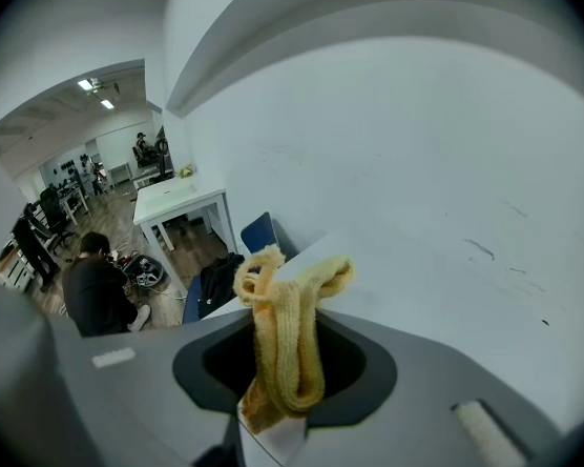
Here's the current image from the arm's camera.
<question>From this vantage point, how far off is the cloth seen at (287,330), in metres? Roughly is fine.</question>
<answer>Its depth is about 0.08 metres.</answer>
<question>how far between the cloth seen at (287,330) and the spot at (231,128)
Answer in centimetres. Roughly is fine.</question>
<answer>88 centimetres or so.</answer>
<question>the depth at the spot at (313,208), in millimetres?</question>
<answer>It's 503 millimetres away.</answer>
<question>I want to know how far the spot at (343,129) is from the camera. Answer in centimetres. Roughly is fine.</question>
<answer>I'd say 33 centimetres.</answer>
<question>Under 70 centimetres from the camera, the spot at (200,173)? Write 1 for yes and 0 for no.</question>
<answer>0</answer>
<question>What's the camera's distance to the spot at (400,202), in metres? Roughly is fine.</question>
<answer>Approximately 0.30 metres.</answer>
